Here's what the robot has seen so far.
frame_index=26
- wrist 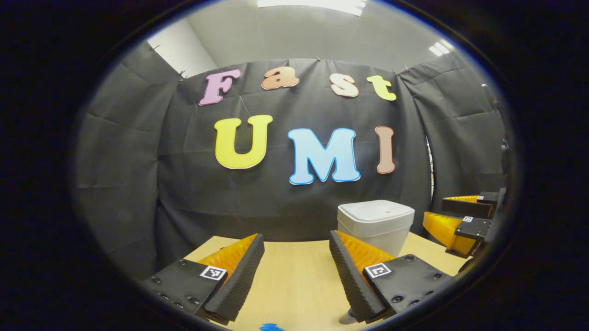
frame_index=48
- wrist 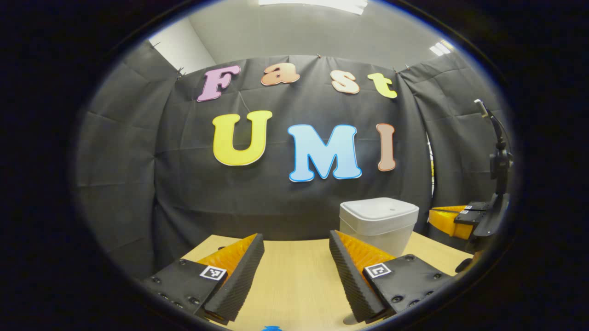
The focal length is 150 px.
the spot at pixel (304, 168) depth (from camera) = 0.557 m
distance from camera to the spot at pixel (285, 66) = 0.586 m
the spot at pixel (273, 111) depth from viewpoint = 0.572 m
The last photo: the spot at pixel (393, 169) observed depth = 0.570 m
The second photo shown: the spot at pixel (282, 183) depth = 0.559 m
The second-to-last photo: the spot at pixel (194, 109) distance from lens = 0.597 m
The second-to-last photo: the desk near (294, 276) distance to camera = 0.308 m
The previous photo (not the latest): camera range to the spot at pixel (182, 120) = 0.593 m
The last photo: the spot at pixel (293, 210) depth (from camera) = 0.556 m
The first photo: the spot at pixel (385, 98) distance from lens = 0.602 m
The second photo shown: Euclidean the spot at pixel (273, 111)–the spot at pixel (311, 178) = 0.355 m
